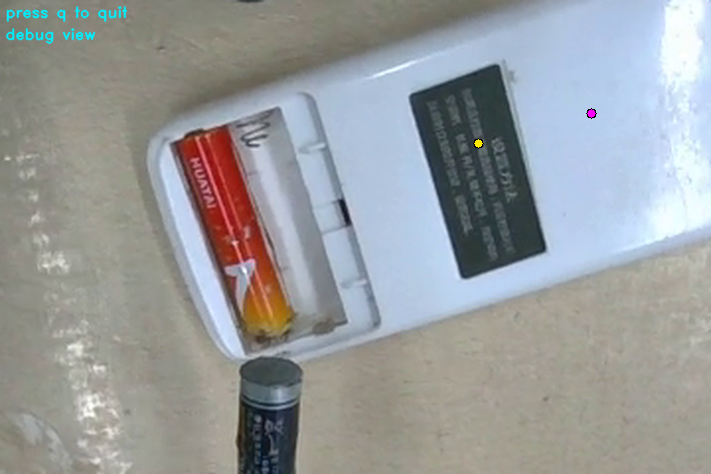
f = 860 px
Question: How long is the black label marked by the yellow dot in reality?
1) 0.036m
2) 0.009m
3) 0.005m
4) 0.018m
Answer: 1) 0.036m

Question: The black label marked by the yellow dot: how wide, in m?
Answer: 0.016m.

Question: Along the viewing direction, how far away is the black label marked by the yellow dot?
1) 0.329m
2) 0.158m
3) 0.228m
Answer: 2) 0.158m

